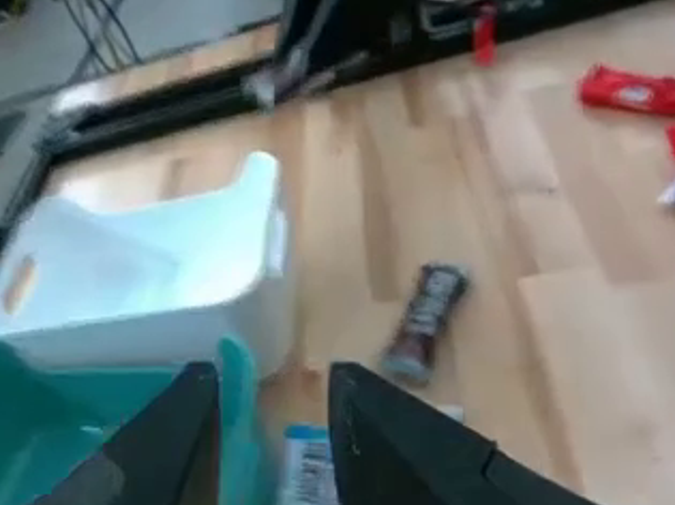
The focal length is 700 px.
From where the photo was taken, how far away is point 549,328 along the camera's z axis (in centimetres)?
40.5

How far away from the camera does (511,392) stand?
14.98 inches

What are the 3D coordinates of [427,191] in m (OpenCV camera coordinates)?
(0.061, -0.043, 0.517)

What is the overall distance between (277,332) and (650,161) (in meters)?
0.264

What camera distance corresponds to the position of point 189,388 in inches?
3.62

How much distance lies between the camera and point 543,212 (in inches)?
18.58

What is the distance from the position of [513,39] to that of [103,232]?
387 mm

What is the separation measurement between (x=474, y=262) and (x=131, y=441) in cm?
39.7

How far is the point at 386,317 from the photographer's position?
0.437 m

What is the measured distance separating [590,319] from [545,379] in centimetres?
4.6

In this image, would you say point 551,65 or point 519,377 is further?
point 551,65

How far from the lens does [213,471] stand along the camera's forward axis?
0.285 feet

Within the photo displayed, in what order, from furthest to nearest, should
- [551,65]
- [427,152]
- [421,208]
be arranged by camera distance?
[551,65]
[427,152]
[421,208]

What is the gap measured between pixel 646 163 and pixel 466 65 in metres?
0.196

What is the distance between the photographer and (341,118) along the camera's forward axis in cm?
61.6

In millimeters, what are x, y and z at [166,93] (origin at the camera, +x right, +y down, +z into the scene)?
(-178, -166, 705)

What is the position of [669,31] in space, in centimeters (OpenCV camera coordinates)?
(24.8, -16.9, 58.4)

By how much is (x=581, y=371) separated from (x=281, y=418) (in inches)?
6.30

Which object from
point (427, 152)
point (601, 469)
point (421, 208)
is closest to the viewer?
point (601, 469)

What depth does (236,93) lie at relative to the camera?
665mm

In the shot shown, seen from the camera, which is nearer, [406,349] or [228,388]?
[228,388]

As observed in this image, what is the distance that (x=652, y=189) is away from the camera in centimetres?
46.5

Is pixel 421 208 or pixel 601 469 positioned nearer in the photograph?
pixel 601 469
